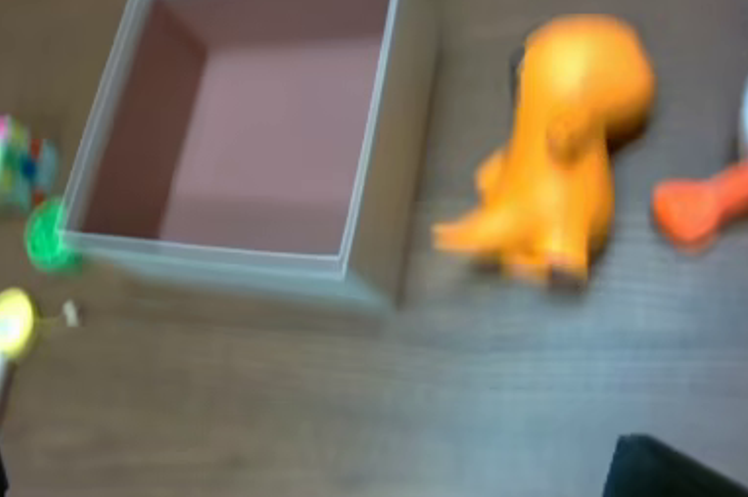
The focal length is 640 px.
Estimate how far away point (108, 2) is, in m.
0.567
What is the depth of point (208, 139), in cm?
47.3
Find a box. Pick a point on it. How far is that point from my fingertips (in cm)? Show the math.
Where the fingertips would meet: at (294, 471), depth ≈ 9.5 cm
Box: at (243, 182), depth ≈ 44.7 cm
Forward = object depth - fingertip depth = 44.7 - 9.5 = 35.2 cm
Right of the fingertips ≈ -3.6 cm
Down from the fingertips ≈ -7.4 cm
Straight-line distance = √(forward² + right² + down²) = √(35.2² + (-3.6)² + (-7.4)²) = 36.1 cm
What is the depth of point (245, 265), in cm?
32.8
